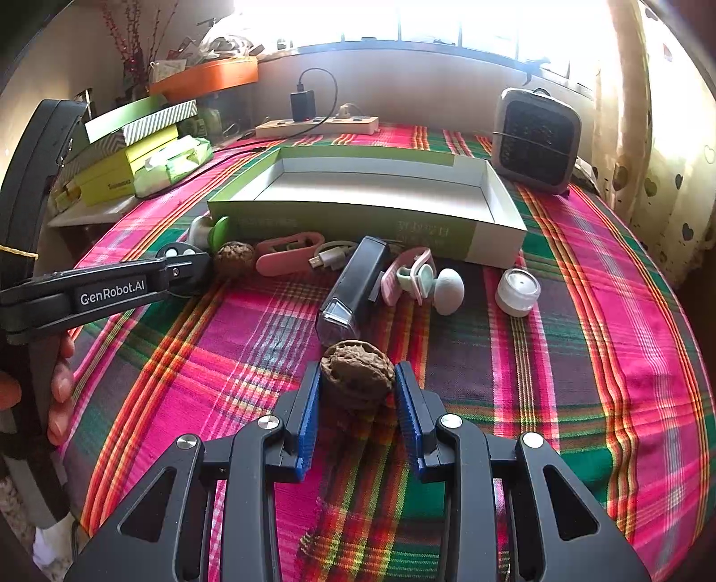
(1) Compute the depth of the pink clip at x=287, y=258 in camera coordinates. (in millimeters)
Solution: around 171mm
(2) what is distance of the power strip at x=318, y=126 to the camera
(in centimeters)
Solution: around 45.2cm
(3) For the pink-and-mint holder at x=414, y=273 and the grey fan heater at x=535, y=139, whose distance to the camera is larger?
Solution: the grey fan heater
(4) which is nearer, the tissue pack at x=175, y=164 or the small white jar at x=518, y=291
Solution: the small white jar
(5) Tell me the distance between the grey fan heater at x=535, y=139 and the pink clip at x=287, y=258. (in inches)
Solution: around 12.6in
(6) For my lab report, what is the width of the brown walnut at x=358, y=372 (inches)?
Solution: around 1.1in
